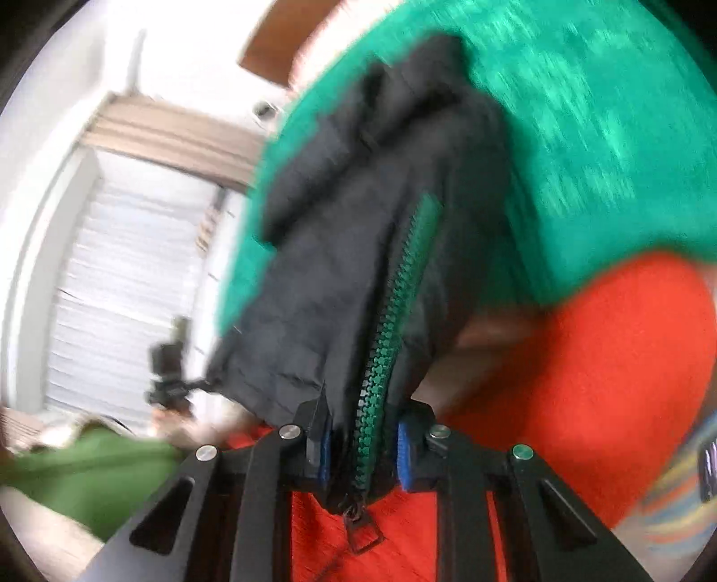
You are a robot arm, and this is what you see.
[request] Depth of the spot at pixel x=164, y=336 from the viewer? Tell me briefly.
[reply] Looks like 238.6 cm.
[request] distance camera the spot at pixel x=202, y=261
Tell me briefly.
[reply] 245.2 cm.
[request] Is the spot at pixel x=239, y=154 less than 430 cm out from the lens?
[reply] yes
[request] Find the real distance, not the image one, between the spot at pixel x=202, y=261 and the spot at pixel x=567, y=287. Tell me briefly.
[reply] 294.3 cm or so.
[request] Depth of the spot at pixel x=318, y=449 from the viewer? Tell me briefly.
[reply] Roughly 7.3 cm.
